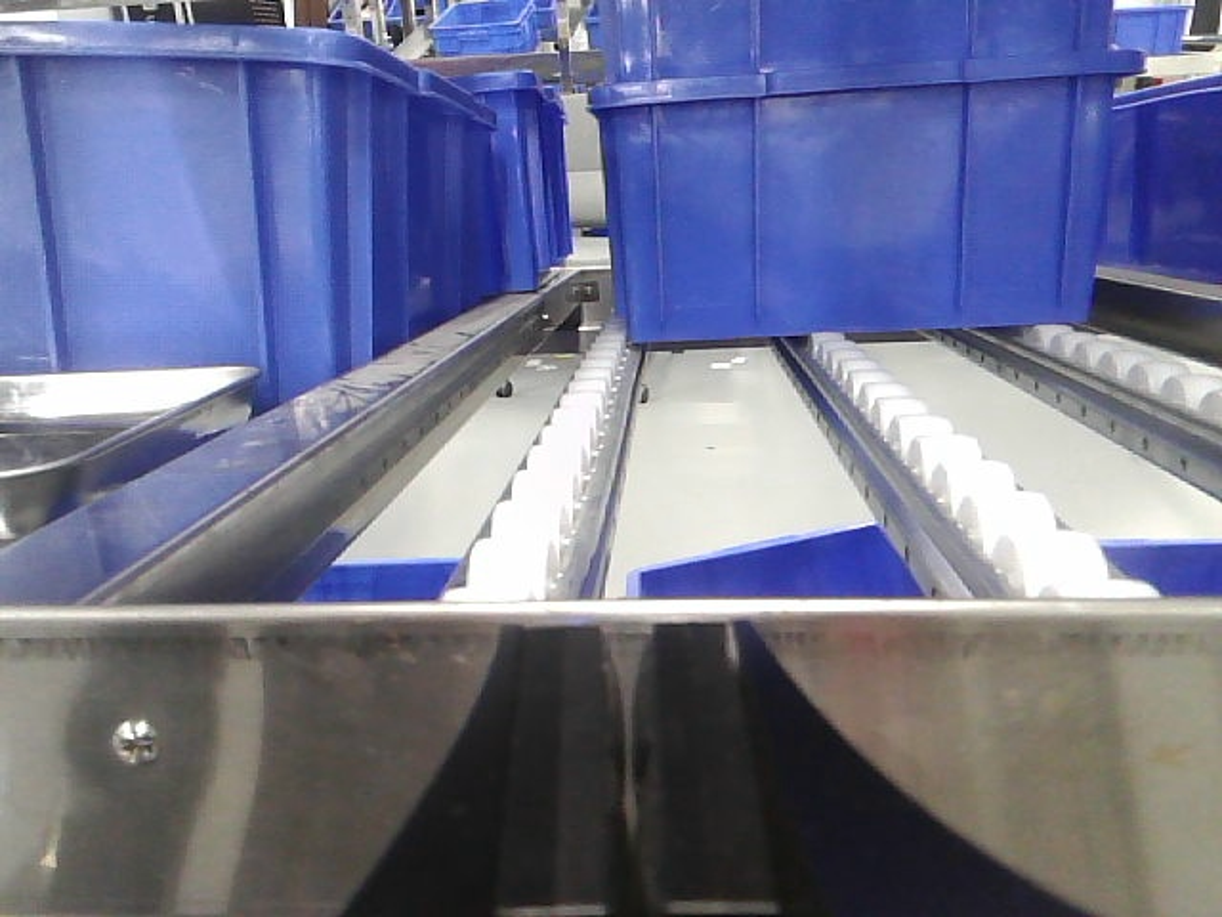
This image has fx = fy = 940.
<question>From this photo, how wide is the tall blue bin at pixel <888, 195>?</question>
<answer>The tall blue bin at pixel <888, 195>: about 17.6 centimetres.</answer>
<question>What depth does the camera see the tall blue bin at pixel <888, 195> at?</question>
<answer>Estimated at 63.5 centimetres.</answer>
<question>Measure longest side of the tall blue bin at pixel <888, 195>.</question>
<answer>I'd guess 33.4 centimetres.</answer>
